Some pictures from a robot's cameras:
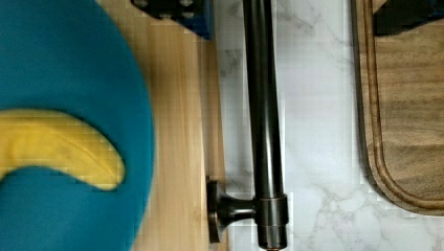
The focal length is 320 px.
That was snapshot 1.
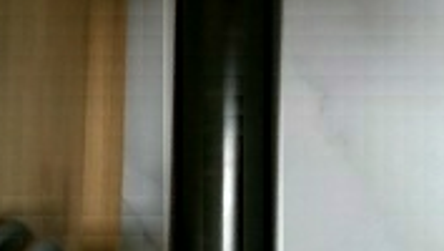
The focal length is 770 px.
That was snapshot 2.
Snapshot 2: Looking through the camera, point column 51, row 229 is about 19.1 cm away.
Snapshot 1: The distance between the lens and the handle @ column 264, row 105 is 23.2 cm.
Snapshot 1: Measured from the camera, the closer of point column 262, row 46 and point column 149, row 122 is point column 149, row 122.
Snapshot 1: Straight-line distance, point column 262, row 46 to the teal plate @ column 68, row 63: 12.8 cm.
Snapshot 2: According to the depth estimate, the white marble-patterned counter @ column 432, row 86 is 22.8 cm from the camera.
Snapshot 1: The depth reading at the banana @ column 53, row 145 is 16.8 cm.
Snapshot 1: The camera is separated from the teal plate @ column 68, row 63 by 19.2 cm.
